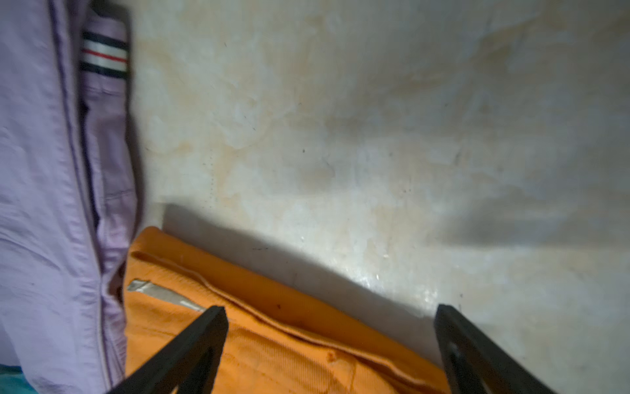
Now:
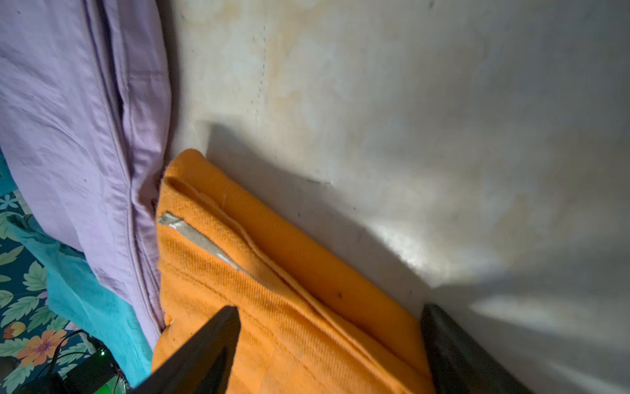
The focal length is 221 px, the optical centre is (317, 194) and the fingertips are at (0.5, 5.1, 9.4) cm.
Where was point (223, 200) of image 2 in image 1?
[181, 259]
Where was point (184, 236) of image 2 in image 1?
[151, 295]
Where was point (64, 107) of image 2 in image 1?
[20, 220]
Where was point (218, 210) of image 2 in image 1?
[178, 266]
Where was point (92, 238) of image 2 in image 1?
[34, 344]
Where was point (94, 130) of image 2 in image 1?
[68, 241]
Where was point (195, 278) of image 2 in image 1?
[161, 331]
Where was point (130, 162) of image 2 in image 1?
[101, 261]
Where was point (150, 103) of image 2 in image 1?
[121, 213]
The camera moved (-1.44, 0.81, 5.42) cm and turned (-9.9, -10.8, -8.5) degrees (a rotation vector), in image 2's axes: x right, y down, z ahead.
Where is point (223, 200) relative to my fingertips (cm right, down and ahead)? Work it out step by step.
Same point in image 1: (181, 259)
Lens distortion: small, but non-square pixels can throw off triangulation
Depth by eye ≈ 10.5 cm
Right of the camera = (x - centre x) · depth / focal length = (223 - 317) · 10.5 / 221 = -4.5 cm
Down from the camera = (y - centre y) · depth / focal length = (200 - 194) · 10.5 / 221 = 0.3 cm
Offset = (right, down, depth) - fingertips = (-4.5, 0.3, 10.5) - (0.5, 5.1, 9.4) = (-5.0, -4.8, 1.1) cm
Between the fingers? no
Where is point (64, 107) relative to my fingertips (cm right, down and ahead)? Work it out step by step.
Same point in image 1: (20, 220)
Lens distortion: small
Without the rotation = (20, 220) rotated by (9.9, 10.8, 8.5) degrees = (114, 147)
Shift in x = 114 - 64 = 50 px
Pixels from centre = 114 - 317 = -203 px
Depth = (focal length · move right - pixels from centre · move ahead) / shift = (221 · (-1.44) - (-203) · 5.42) / 50 = (-318.24 - (-1100.26)) / 50 = 782.02 / 50 = 15.6 cm
Right of the camera ≈ -18.0 cm
Down from the camera ≈ -5.8 cm
Offset = (right, down, depth) - fingertips = (-18.0, -5.8, 15.6) - (0.5, 5.1, 9.4) = (-18.5, -10.9, 6.2) cm
Between the fingers? no
